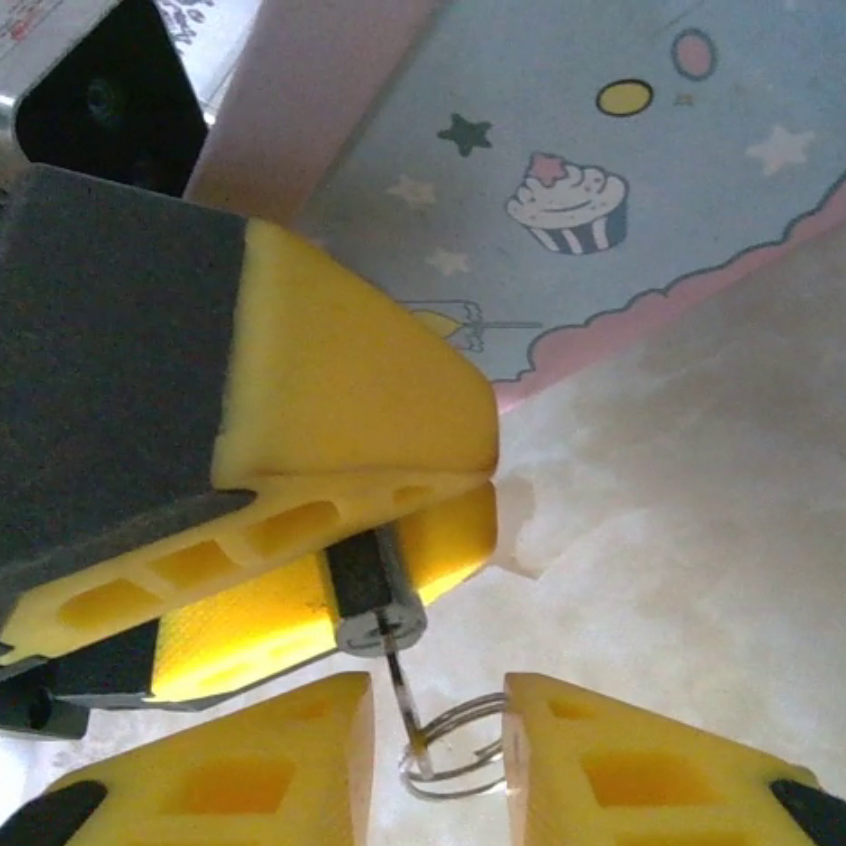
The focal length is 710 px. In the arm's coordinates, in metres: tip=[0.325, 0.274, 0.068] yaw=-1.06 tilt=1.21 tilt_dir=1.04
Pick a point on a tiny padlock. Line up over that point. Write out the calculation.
Tiny padlock: at (372, 596)
Where the gripper would land: (439, 708)
Error right in the image ≈ 0.002 m
Error up in the image ≈ 0.013 m
Image right, in the arm's axes = (cos(yaw), sin(yaw)) = (cos(-1.06), sin(-1.06)) = (0.489, -0.872)
Image up, in the arm's axes = (-sin(yaw), cos(yaw)) = (0.872, 0.489)
Move = error right × image right + error up × image up = 0.002 × (0.489, -0.872) + 0.013 × (0.872, 0.489) = (0.012, 0.005) m
Target = tip + move = (0.325, 0.274) + (0.012, 0.005) = (0.337, 0.279) m
Distance to move = √(0.012² + 0.005²) = 0.013 m
Already lined up (within 0.02 m)? 0.013 < 0.02, so yes
